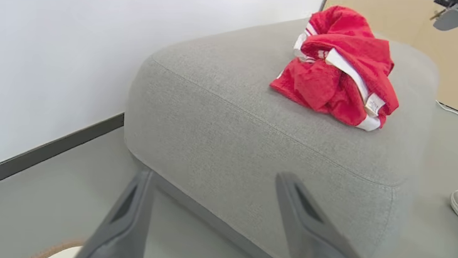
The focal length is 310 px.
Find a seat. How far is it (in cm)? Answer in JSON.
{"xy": [260, 127], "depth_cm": 48.7}
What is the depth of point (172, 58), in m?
0.587
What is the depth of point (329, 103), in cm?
47.5
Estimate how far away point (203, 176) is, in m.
0.571
